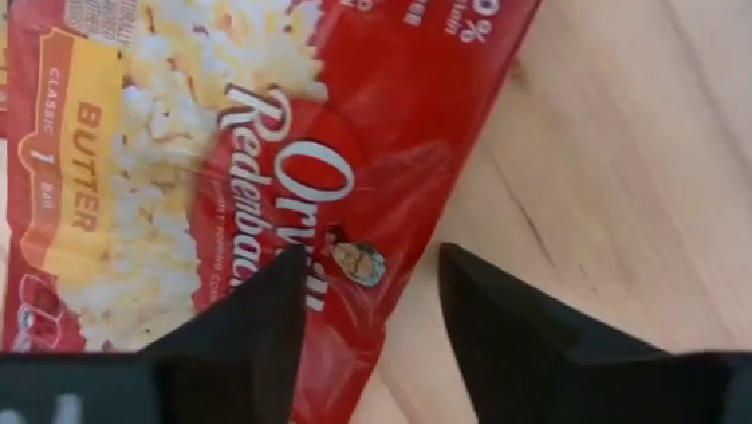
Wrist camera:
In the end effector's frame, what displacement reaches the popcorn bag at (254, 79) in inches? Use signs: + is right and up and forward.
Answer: -1.0, 1.8, -0.4
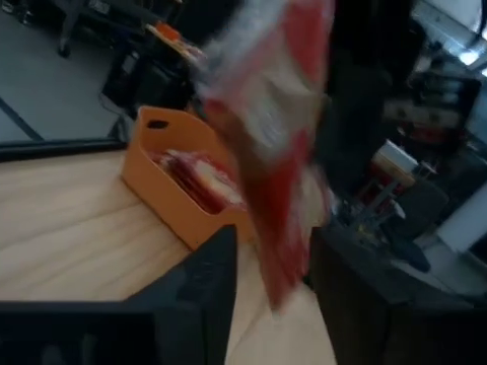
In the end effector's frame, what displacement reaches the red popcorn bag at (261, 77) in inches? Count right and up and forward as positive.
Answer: -0.2, 2.0, 0.5
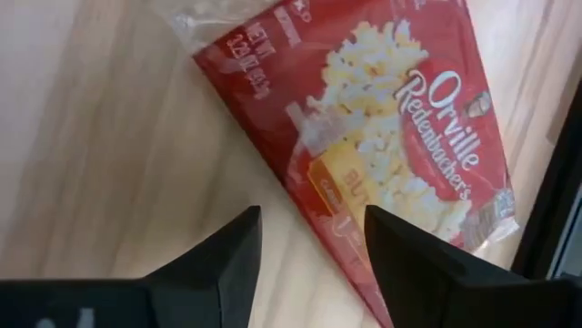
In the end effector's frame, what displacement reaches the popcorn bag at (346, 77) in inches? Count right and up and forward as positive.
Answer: 0.4, 1.9, 0.5
